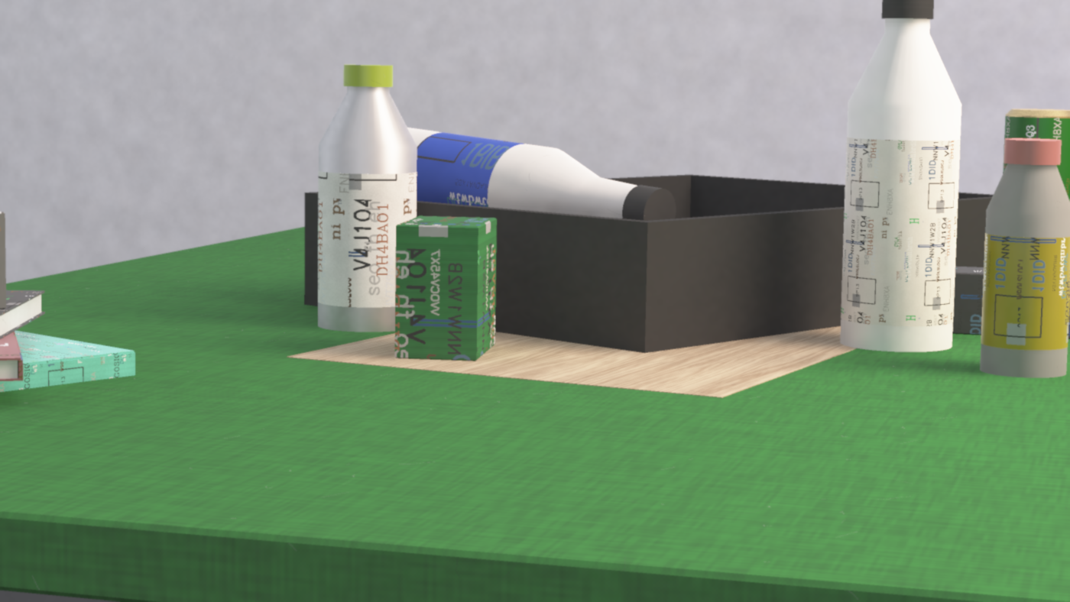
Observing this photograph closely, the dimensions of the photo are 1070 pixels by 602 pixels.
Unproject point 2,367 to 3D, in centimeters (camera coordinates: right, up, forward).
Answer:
(-25.0, -3.1, 100.3)

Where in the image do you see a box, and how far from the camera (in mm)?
[445, 288], 1174 mm

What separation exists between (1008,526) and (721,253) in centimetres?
49.7

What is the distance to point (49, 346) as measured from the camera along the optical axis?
3.675 ft

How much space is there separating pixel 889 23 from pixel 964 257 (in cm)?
26.0

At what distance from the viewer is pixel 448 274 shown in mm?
1173

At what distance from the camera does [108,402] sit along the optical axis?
102.5 cm

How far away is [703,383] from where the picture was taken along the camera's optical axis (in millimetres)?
1112

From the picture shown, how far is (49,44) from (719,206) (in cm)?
286.5

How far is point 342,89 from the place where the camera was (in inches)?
159.23

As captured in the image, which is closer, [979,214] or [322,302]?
[322,302]

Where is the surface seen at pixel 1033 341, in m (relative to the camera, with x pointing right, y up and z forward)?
(0.268, -0.022, 1.149)

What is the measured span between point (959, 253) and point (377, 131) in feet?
1.39

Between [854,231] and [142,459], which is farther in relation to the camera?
[854,231]

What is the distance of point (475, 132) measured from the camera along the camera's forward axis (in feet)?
12.97

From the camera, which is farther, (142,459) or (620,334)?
(620,334)

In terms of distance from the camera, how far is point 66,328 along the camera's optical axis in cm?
128.7

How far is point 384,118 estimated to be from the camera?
1292 mm
